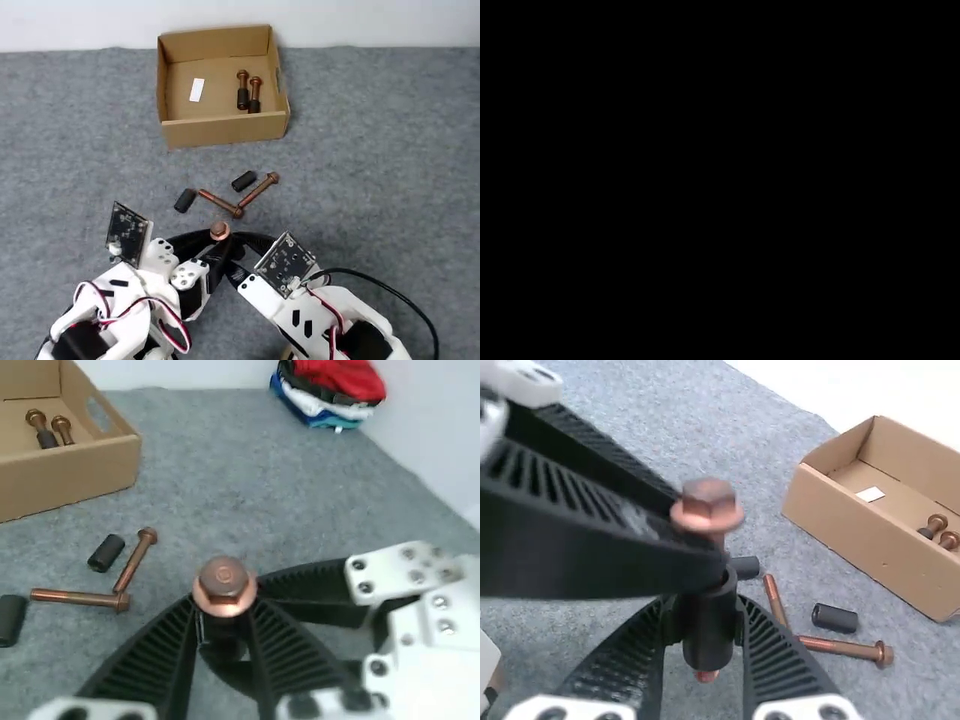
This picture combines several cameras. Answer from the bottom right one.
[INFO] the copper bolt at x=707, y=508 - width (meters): 0.019
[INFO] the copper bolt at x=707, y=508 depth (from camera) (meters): 0.093
